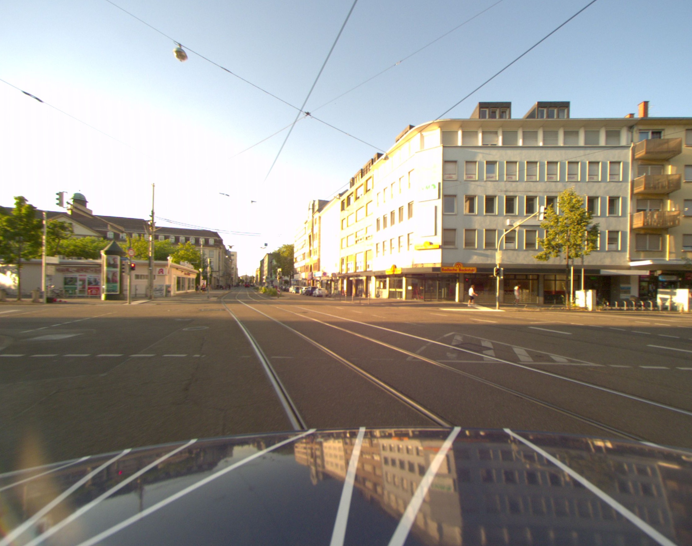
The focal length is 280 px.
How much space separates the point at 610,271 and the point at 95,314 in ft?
117

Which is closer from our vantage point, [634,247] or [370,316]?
[370,316]

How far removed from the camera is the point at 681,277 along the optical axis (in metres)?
22.9

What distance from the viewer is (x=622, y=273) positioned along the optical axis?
863 inches

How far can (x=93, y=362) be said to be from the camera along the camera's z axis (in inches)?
248

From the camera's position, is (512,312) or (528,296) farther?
(528,296)

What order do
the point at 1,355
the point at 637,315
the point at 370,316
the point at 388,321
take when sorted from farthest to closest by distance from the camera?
the point at 637,315 → the point at 370,316 → the point at 388,321 → the point at 1,355

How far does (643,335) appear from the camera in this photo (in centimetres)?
960

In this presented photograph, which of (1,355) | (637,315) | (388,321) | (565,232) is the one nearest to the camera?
(1,355)

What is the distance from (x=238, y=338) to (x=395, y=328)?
18.3ft

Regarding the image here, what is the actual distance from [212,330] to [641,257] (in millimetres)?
33669

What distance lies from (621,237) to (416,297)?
62.9 ft

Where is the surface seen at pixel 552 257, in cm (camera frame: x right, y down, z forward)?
(1624, -122, 2103)

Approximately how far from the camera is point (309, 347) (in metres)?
7.46

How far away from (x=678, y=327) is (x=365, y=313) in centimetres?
1462

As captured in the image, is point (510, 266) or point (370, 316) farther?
point (510, 266)

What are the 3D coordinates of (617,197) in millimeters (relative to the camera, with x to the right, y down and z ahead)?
(24044, -6671, 23662)

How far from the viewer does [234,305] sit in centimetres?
2137

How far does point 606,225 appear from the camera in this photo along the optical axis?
23651 millimetres

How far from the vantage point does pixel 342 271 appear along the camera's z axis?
155 feet

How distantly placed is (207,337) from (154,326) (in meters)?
4.00

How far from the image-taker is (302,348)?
7.37 metres

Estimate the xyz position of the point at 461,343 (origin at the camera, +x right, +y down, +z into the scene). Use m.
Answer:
(3.38, 2.04, 7.82)
